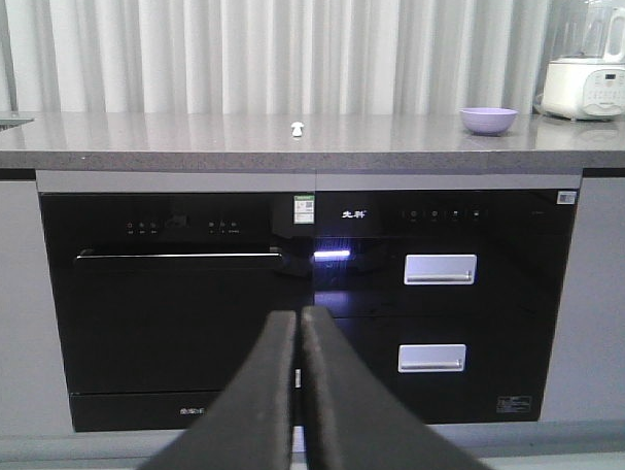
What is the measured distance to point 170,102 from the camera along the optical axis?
1675mm

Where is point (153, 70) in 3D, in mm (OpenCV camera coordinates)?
(-510, -528, 1609)

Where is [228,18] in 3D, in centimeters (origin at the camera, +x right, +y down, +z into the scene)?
(-26.3, -67.4, 155.8)

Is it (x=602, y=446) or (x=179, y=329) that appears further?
(x=602, y=446)

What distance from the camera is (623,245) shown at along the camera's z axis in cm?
120.8

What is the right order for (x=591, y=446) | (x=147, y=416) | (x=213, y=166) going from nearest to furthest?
1. (x=213, y=166)
2. (x=147, y=416)
3. (x=591, y=446)

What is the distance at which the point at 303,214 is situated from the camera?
44.32 inches

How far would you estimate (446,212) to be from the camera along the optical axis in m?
1.150

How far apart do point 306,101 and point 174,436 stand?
106.0 centimetres

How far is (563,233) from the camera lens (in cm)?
118.8

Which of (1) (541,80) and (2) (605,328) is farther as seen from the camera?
(1) (541,80)

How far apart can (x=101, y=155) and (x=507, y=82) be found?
1309 mm

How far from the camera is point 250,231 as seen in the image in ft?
3.706

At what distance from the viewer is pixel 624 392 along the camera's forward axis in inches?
53.59

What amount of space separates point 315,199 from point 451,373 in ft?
1.877

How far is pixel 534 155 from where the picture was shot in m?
1.103

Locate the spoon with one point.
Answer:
[298, 128]

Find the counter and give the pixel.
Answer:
[183,132]

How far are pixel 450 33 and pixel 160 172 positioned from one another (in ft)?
3.566
